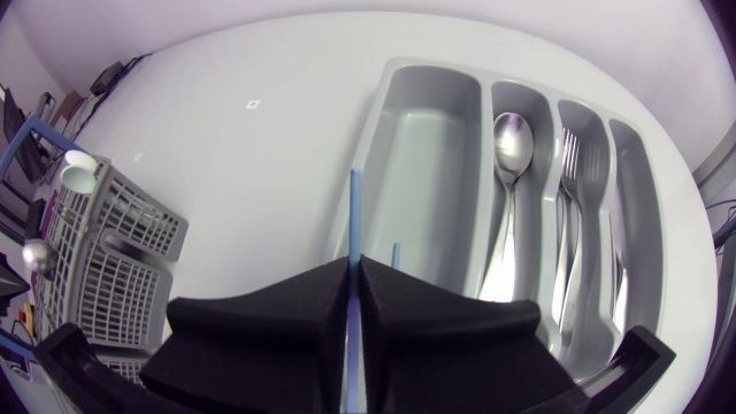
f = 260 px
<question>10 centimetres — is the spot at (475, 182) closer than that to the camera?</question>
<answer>Nope</answer>
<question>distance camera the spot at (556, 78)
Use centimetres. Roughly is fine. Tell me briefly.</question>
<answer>That's 26 centimetres.</answer>
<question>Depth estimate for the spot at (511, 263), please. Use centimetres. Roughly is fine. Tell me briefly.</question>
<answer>Roughly 17 centimetres from the viewpoint.</answer>
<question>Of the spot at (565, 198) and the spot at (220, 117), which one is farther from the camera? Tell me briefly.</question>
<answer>The spot at (220, 117) is further.</answer>
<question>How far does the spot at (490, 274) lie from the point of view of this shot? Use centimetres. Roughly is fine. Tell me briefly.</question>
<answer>Its depth is about 17 centimetres.</answer>
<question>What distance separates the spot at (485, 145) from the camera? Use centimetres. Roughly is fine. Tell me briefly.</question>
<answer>Depth: 16 centimetres.</answer>
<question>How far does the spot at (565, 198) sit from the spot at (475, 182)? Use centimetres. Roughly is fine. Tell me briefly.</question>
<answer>roughly 11 centimetres</answer>
